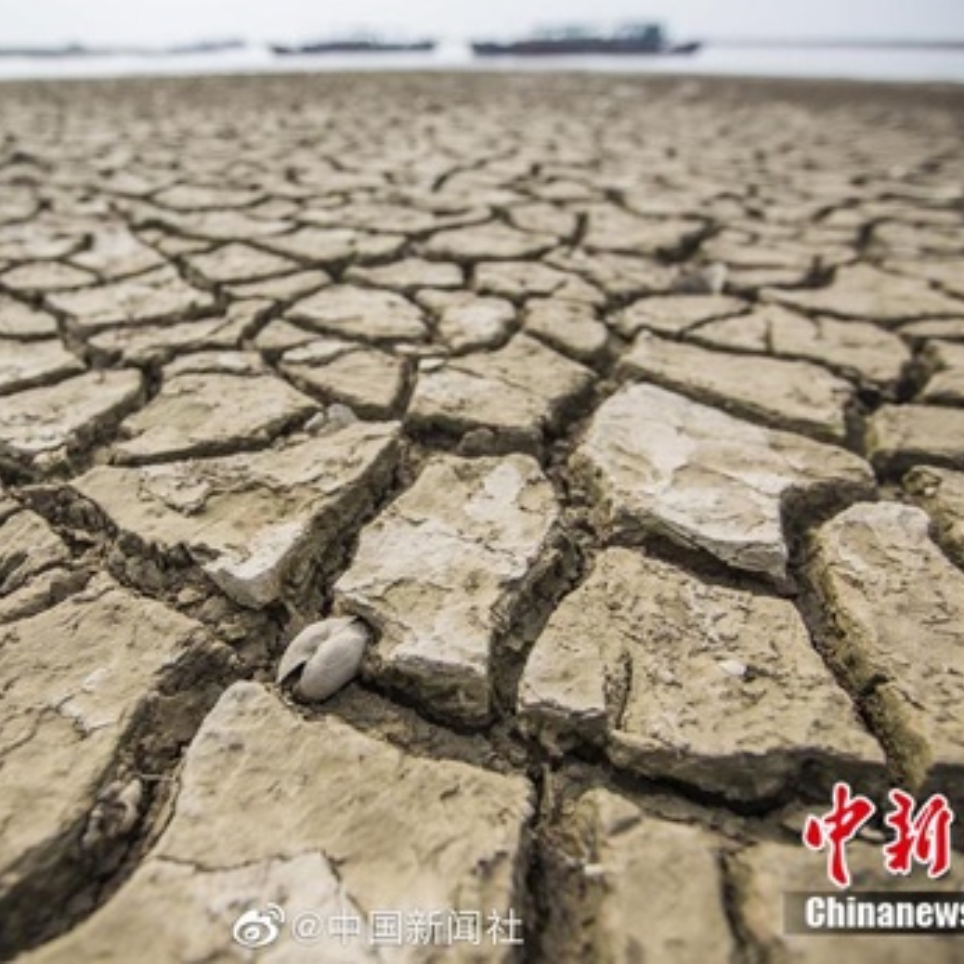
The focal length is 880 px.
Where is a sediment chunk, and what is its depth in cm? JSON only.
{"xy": [692, 683], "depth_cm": 50.3}
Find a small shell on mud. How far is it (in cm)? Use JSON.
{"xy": [324, 656], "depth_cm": 51.2}
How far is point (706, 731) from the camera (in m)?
0.471
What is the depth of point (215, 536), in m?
0.602
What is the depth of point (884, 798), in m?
0.448
